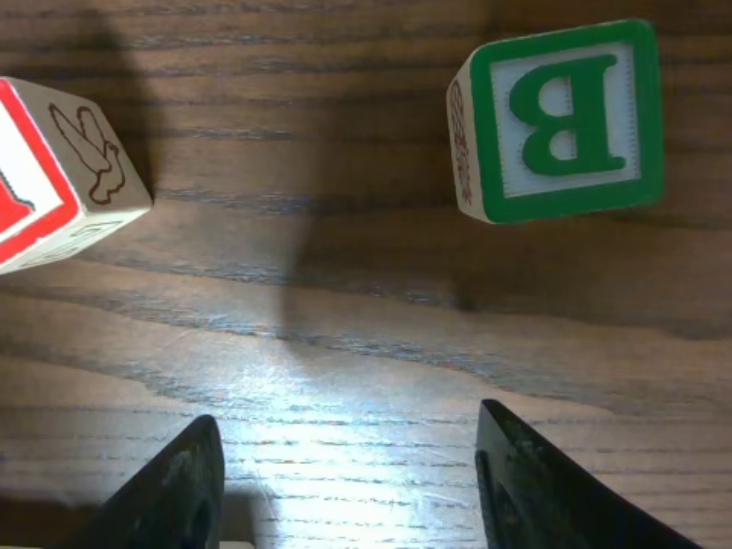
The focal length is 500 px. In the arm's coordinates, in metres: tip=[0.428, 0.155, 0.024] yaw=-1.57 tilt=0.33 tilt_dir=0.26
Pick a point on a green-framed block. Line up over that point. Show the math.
Green-framed block: at (555, 92)
Where the gripper would land: (345, 395)
Error right in the image ≈ 0.037 m
Error up in the image ≈ 0.066 m
Image right, in the arm's axes = (cos(yaw), sin(yaw)) = (cos(-1.57), sin(-1.57)) = (0.001, -1.000)
Image up, in the arm's axes = (-sin(yaw), cos(yaw)) = (1.000, 0.001)
Move = error right × image right + error up × image up = 0.037 × (0.001, -1.000) + 0.066 × (1.000, 0.001) = (0.066, -0.037) m
Target = tip + move = (0.428, 0.155) + (0.066, -0.037) = (0.494, 0.118) m
Length of the move = √(0.066² + (-0.037)²) = 0.076 m
Lined up to begin with (within 0.02 m)? 0.076 ≥ 0.02, so no
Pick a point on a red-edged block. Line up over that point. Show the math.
Red-edged block: at (16, 166)
Where the gripper would land: (345, 395)
Error right in the image ≈ -0.061 m
Error up in the image ≈ 0.055 m
Image right, in the arm's axes = (cos(yaw), sin(yaw)) = (cos(-1.57), sin(-1.57)) = (0.001, -1.000)
Image up, in the arm's axes = (-sin(yaw), cos(yaw)) = (1.000, 0.001)
Move = error right × image right + error up × image up = -0.061 × (0.001, -1.000) + 0.055 × (1.000, 0.001) = (0.055, 0.061) m
Target = tip + move = (0.428, 0.155) + (0.055, 0.061) = (0.483, 0.216) m
Length of the move = √(0.055² + 0.061²) = 0.082 m
Lined up to begin with (within 0.02 m)? 0.082 ≥ 0.02, so no
